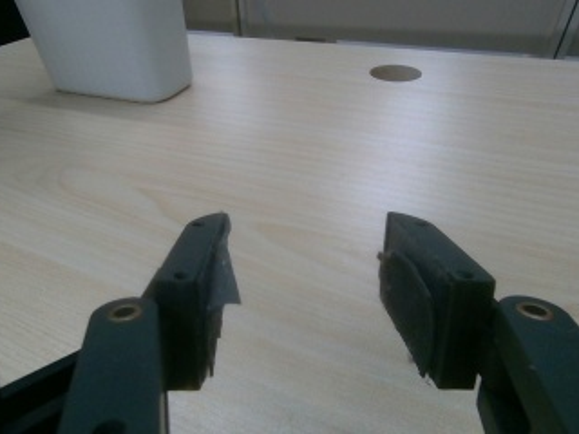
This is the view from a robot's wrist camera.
how far between point <13, 225> and point <498, 328>
Use cm. Round it. Number only. 25
Pick the nearer of point <13, 225> and point <498, 328>. point <498, 328>
Depth of point <85, 216> from the viewer? Use cm. Round it. Number only. 23
What's the difference between how far point <518, 37> is and how far point <371, 167> is from the camera? Use cm. Round it. Number only. 111
How far does point <371, 167> sit from point <360, 33>? Use cm. Round it. Number only. 147
How much deeper does point <360, 33> sit in the image than point <203, 53>? Use cm. Round it. Number only. 108
Find the real distance, not the image one, between point <85, 216> and point <203, 53>. Use cm. Round it. Number only. 31
